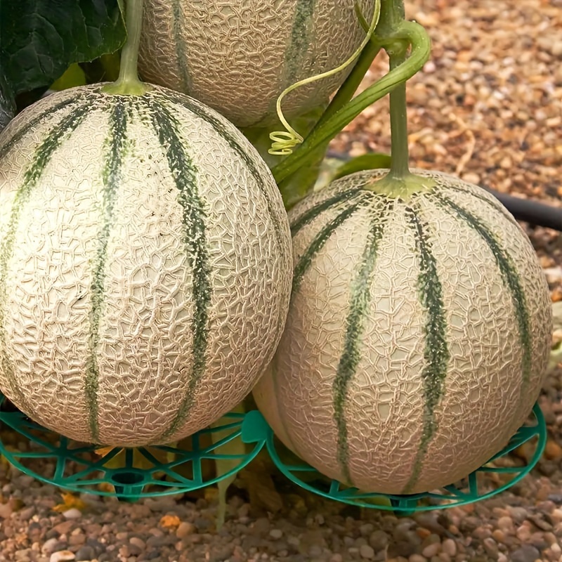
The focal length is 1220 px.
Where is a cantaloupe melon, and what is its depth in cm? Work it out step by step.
Position in the image: (405, 333)
Edge pixels: (369, 490), (445, 175)
Size in pixels = √((445 - 369)² + (490 - 175)²) = 324 px
Actual size ≈ 15.5 cm
Distance = focal length · actual size / size in pixels = 1220 · 15.5 / 324 = 58.4 cm
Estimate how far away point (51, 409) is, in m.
0.53
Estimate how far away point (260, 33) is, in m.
0.57
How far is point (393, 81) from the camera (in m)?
0.58
